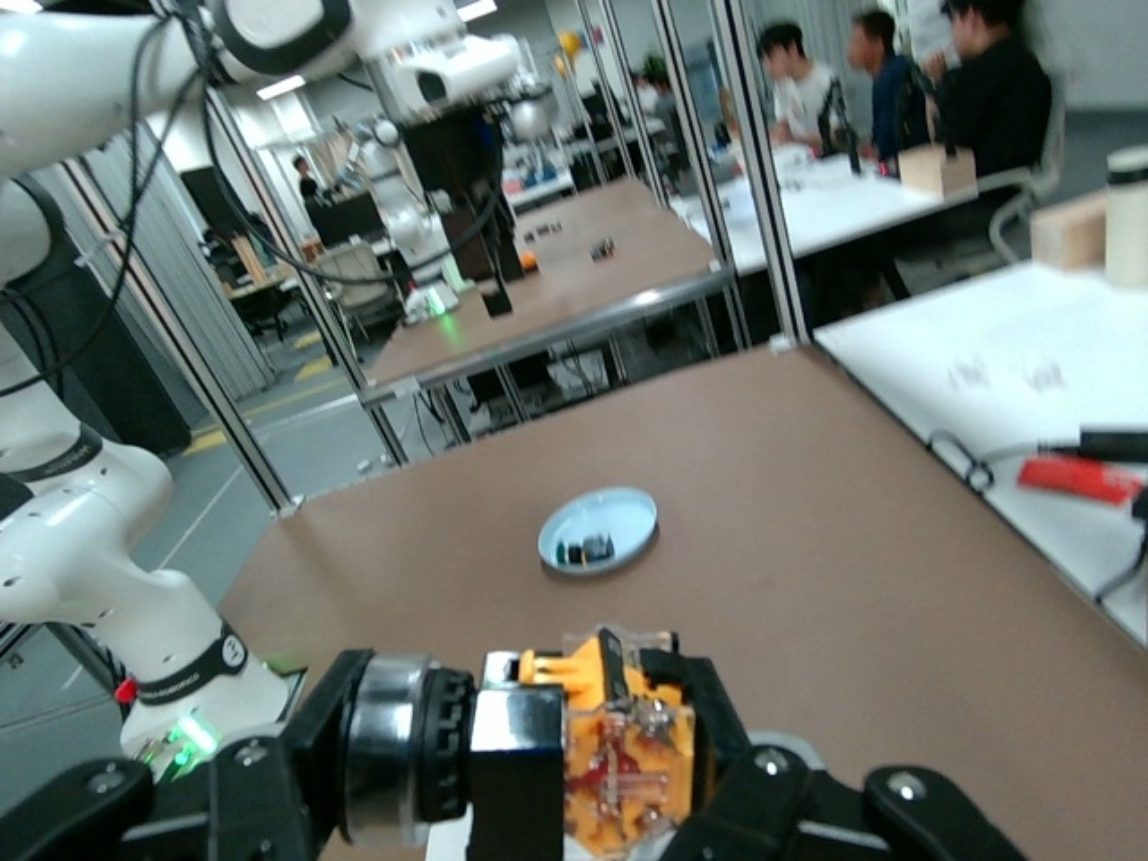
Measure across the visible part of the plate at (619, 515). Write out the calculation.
Physical span ≈ 18.5 cm
Opposite edges: (538, 552), (657, 512)
Span in pixels = √((657 - 538)² + (552 - 512)²) = 126 px
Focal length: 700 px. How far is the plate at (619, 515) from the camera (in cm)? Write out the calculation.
Depth = focal length · physical span / span in pixels = 700 · 18.5 / 126 = 102.8 cm
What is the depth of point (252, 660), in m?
0.92
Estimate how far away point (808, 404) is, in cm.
118.4
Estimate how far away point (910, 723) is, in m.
0.63
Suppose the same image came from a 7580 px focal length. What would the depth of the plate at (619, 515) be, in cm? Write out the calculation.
Depth = focal length · physical span / span in pixels = 7580 · 18.5 / 126 = 1112.9 cm
